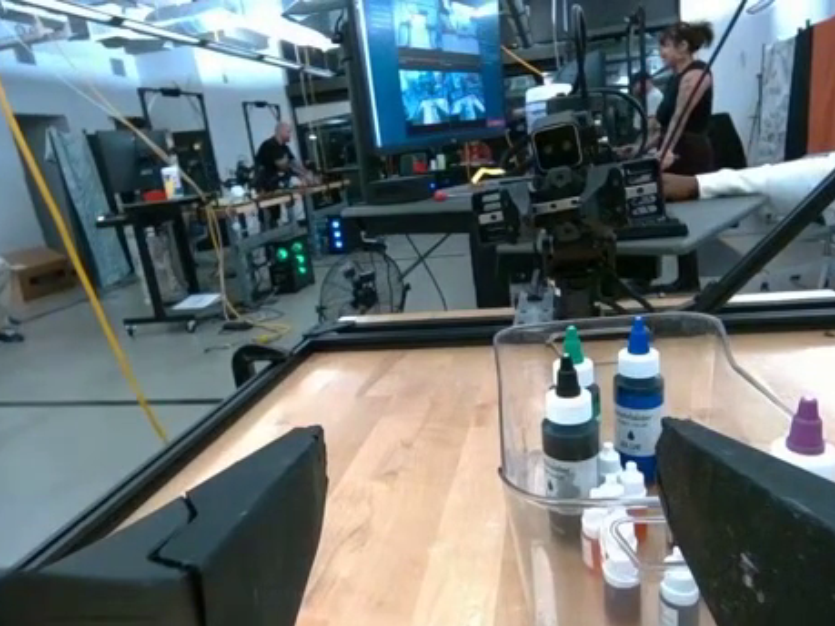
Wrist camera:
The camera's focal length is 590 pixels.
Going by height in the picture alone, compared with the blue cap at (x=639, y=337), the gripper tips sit lower.
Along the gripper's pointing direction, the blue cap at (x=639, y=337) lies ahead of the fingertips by 263 millimetres.
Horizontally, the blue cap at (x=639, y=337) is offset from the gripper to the right.
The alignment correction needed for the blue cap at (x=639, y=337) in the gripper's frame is 124 millimetres right and 78 millimetres down.
